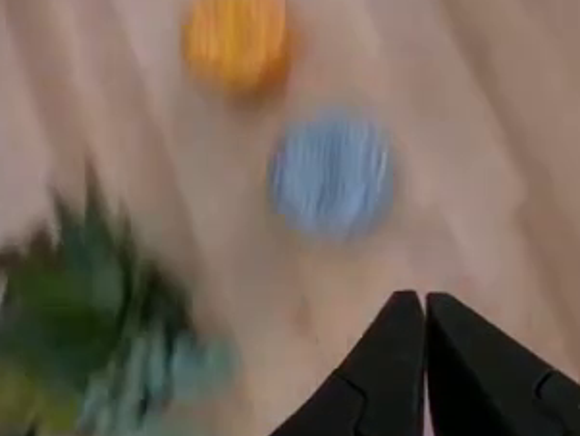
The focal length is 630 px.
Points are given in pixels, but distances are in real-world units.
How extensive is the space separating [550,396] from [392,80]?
0.958 ft

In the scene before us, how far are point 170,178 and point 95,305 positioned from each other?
12.3 centimetres

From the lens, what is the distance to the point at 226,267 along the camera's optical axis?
362 millimetres

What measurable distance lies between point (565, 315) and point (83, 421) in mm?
232

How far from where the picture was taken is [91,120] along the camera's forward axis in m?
0.409

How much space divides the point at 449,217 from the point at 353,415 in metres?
0.267

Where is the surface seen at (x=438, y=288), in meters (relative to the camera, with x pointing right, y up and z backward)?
(0.077, -0.036, -0.316)

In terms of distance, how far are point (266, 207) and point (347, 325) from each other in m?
0.081

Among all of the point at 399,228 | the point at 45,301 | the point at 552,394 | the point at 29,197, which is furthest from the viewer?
the point at 29,197

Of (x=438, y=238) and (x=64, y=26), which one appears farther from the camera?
(x=64, y=26)

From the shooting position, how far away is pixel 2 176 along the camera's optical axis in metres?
0.427

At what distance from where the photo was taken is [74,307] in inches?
10.79

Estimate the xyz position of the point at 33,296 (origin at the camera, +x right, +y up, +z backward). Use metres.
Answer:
(-0.100, -0.031, -0.263)

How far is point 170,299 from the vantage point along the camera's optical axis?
0.314 m

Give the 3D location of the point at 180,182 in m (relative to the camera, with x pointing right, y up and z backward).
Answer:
(-0.063, 0.021, -0.380)

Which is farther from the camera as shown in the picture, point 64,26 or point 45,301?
point 64,26

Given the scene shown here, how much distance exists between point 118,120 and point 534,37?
0.250 meters

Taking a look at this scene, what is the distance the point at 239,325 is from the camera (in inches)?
13.93

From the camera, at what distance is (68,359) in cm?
28.0

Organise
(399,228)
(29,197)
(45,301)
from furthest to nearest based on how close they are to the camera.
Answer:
1. (29,197)
2. (399,228)
3. (45,301)

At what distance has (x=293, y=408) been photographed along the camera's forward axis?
13.23 inches

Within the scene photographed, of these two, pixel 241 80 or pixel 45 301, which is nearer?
pixel 45 301

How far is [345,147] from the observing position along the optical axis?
30.1 cm
